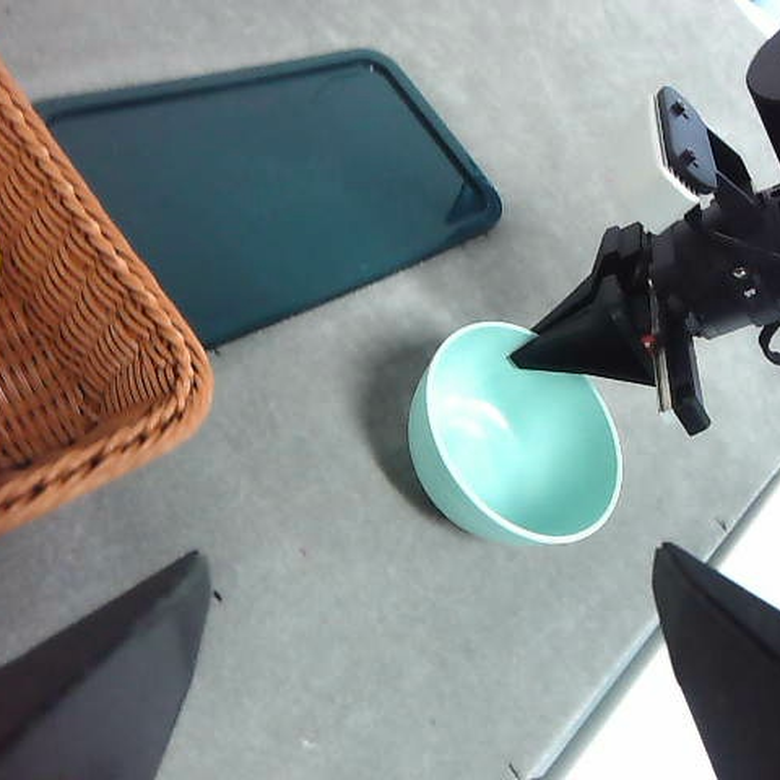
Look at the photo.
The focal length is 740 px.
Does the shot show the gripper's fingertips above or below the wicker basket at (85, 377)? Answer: Below.
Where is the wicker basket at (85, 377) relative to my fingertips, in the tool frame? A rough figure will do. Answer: Left 15 centimetres, down 4 centimetres, forward 20 centimetres.
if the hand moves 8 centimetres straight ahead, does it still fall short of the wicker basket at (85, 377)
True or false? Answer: True.
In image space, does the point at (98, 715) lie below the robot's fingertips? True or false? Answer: True.
